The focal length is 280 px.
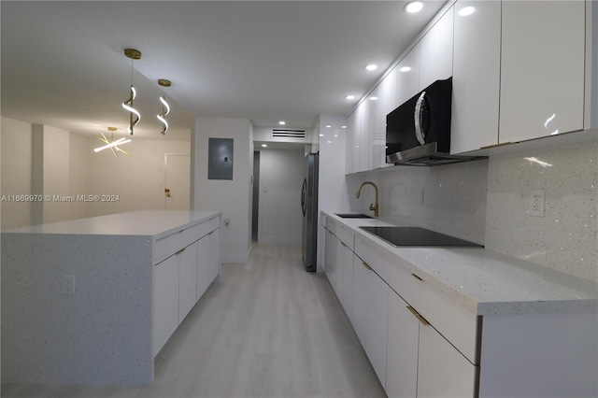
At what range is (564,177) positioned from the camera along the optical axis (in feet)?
3.78

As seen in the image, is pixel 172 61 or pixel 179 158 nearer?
pixel 172 61

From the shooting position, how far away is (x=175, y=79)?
2.91 metres

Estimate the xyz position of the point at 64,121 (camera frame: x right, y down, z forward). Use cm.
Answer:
(-447, -147, 538)

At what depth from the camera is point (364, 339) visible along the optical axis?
1.91m

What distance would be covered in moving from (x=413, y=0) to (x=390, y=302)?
1692mm

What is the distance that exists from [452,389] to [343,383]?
0.97 meters

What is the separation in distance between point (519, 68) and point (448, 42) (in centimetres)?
61

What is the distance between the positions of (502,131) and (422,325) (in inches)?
33.7

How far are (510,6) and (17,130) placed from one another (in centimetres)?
747

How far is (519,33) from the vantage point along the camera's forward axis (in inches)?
41.8

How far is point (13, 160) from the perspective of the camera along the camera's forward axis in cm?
525

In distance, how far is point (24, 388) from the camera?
64.9 inches

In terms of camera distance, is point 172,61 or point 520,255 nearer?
point 520,255

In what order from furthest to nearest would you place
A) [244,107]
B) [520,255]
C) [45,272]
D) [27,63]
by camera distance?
[244,107], [27,63], [45,272], [520,255]

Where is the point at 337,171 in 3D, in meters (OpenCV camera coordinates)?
(0.56, -0.40, 4.09)

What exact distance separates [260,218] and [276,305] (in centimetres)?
355

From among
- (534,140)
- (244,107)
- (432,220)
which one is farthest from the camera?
(244,107)

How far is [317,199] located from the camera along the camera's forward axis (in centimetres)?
407

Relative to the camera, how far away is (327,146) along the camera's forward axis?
406cm

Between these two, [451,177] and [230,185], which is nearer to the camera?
[451,177]

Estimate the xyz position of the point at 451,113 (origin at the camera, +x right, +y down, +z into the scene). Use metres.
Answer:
(0.82, -0.46, 1.50)

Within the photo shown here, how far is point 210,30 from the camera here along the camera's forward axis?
1.98m
